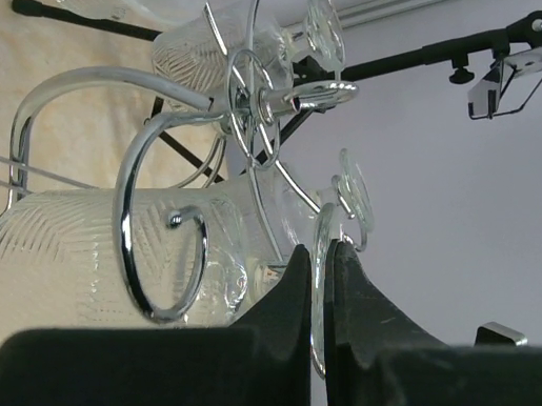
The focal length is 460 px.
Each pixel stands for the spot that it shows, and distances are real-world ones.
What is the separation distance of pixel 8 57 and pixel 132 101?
17.9 cm

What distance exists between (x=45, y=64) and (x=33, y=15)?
0.05 metres

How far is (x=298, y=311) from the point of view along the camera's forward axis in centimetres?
8.9

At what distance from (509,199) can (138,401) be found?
802 mm

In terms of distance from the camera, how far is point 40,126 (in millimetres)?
509

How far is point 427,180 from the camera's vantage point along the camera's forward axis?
30.69 inches

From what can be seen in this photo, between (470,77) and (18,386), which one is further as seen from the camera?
(470,77)

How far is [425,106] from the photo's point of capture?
0.78m

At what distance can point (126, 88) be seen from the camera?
0.64 meters

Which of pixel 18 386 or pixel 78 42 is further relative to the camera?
pixel 78 42

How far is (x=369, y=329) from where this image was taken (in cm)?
7.8

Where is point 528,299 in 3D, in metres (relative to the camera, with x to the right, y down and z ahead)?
(0.426, 0.160, 0.706)

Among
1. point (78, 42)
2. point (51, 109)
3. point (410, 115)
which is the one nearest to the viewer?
point (51, 109)

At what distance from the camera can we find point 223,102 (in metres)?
0.21

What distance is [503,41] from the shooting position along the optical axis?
46.3 centimetres

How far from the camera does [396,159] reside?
31.69 inches

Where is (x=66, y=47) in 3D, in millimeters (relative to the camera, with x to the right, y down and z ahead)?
(-237, -182, 559)

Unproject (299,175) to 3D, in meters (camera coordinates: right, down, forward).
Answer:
(0.058, -0.054, 0.883)

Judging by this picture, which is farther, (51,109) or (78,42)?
(78,42)

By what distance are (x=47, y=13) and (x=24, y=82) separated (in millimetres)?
79

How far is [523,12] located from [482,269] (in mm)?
446

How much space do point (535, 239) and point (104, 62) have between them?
69.8 centimetres

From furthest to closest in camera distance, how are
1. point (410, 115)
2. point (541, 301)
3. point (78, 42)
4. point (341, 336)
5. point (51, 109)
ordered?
point (410, 115), point (541, 301), point (78, 42), point (51, 109), point (341, 336)
